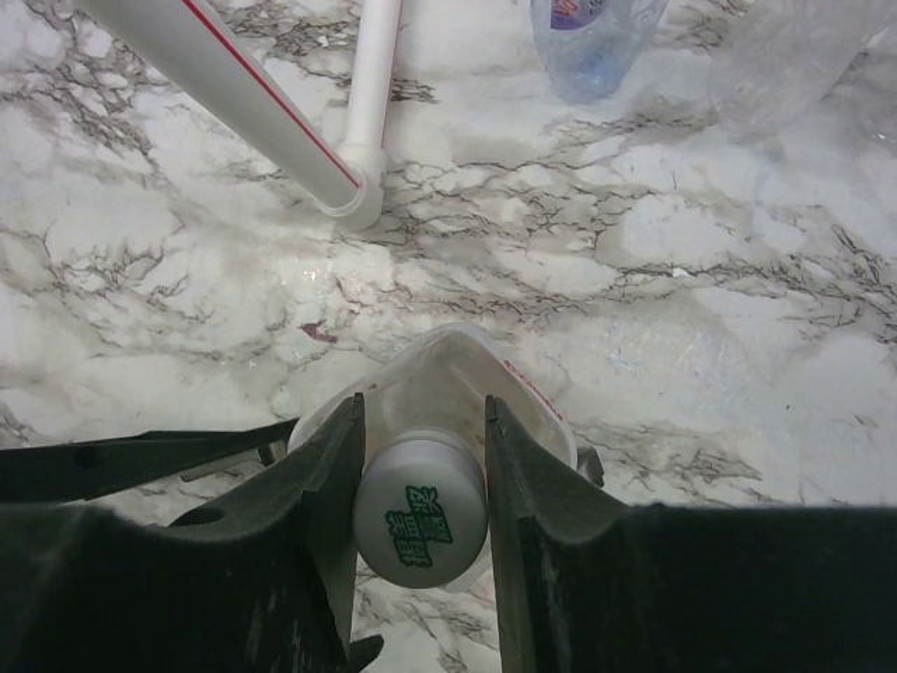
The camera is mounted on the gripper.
### Does the white cap at [422, 515] fall short of being as close to the camera as the bottle at [590, 41]?
no

### If the two were slid sideways, each keeping its distance from the camera, until they overlapped in the picture, which of the bottle at [590, 41] or the white cap at [422, 515] would be on top?
the white cap

### Which side of the white cap at [422, 515] needs a block so the bottle at [590, 41] can't slide sideways into it, left or right, from the camera's view?
right

### Looking from the camera, should the label 'the bottle at [590, 41] is on the left of the white cap at [422, 515]' be rejected?
yes

### With y measured downward from the top of the image, whose center has the higher y number, the bottle at [590, 41] or the white cap at [422, 515]?
the white cap

